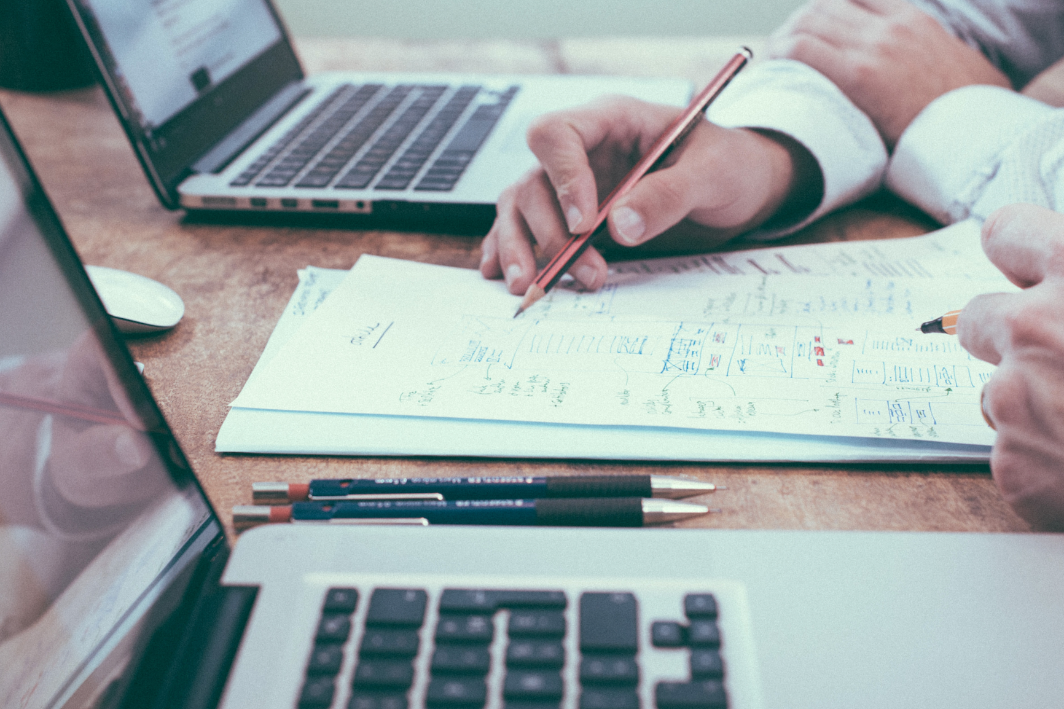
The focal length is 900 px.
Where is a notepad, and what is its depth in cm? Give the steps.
Position in the image: (633, 357)
Opposite edges: (245, 386), (983, 364)
Apparent span = sqrt((983 - 245)**2 + (386 - 364)**2) = 738 px
Actual span ~ 26.1 cm
Depth = focal length * actual span / apparent span = 900 * 26.1 / 738 = 31.8 cm
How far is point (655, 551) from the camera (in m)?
0.234
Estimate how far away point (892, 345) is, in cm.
32.7
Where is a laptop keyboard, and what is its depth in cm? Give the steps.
Position in the image: (381, 137)
Opposite edges: (231, 182), (514, 96)
Apparent span = sqrt((514 - 231)**2 + (182 - 96)**2) = 296 px
Actual span ~ 15.7 cm
Depth = focal length * actual span / apparent span = 900 * 15.7 / 296 = 47.7 cm
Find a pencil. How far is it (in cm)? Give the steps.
Position in the image: (485, 488)
Opposite edges: (252, 492), (718, 488)
Apparent span = sqrt((718 - 252)**2 + (492 - 488)**2) = 466 px
Actual span ~ 13.8 cm
Depth = focal length * actual span / apparent span = 900 * 13.8 / 466 = 26.7 cm
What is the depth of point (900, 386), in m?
0.307
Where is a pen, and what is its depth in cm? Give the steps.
Position in the image: (478, 510)
Opposite edges: (233, 514), (707, 510)
Apparent span = sqrt((707 - 233)**2 + (514 - 510)**2) = 474 px
Actual span ~ 13.6 cm
Depth = focal length * actual span / apparent span = 900 * 13.6 / 474 = 25.8 cm
